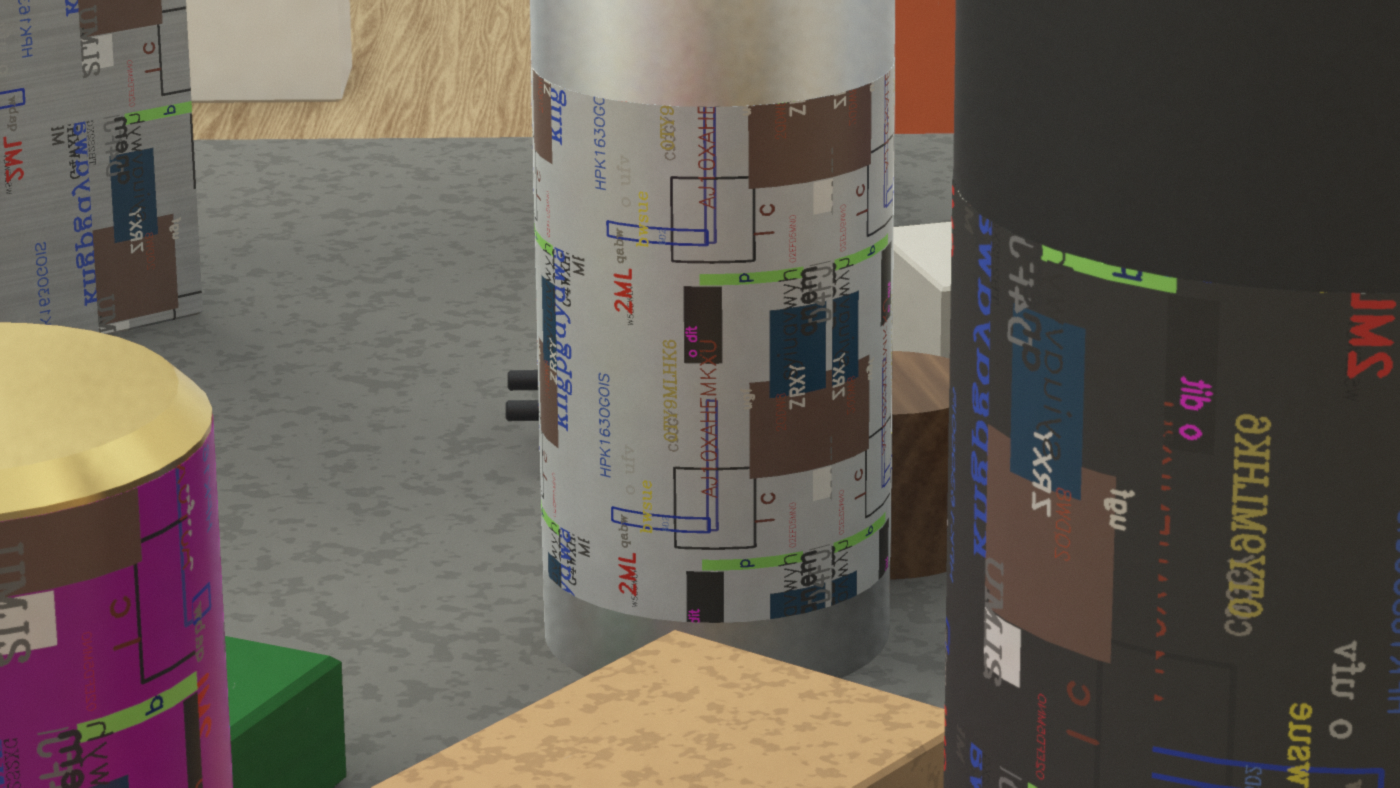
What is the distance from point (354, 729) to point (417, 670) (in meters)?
0.03

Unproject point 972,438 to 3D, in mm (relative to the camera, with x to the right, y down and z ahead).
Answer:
(32, 5, 456)

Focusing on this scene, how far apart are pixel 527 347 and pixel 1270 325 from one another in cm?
47.3

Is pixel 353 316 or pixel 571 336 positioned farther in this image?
pixel 353 316

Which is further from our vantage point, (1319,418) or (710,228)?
(710,228)

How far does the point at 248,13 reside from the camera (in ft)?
13.25

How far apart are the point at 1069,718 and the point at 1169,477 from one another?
0.114ft

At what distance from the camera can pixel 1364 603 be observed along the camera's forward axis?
42.9 centimetres

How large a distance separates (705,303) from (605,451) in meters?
0.04

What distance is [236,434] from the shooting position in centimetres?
82.9

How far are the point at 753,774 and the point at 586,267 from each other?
0.433ft

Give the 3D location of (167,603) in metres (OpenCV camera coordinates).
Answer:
(-0.066, 0.026, 0.480)

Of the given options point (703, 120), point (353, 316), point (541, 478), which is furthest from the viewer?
point (353, 316)

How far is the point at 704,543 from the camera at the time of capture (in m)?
0.69

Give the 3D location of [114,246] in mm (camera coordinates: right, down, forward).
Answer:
(-134, -34, 886)

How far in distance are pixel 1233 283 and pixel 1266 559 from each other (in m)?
0.03

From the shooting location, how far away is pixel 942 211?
0.98 meters

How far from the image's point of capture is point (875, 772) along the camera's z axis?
57.6 cm

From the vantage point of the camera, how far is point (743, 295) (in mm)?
671

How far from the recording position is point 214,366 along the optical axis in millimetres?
871

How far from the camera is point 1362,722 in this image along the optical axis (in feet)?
1.42

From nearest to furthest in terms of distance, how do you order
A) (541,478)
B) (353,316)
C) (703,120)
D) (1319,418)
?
(1319,418)
(703,120)
(541,478)
(353,316)
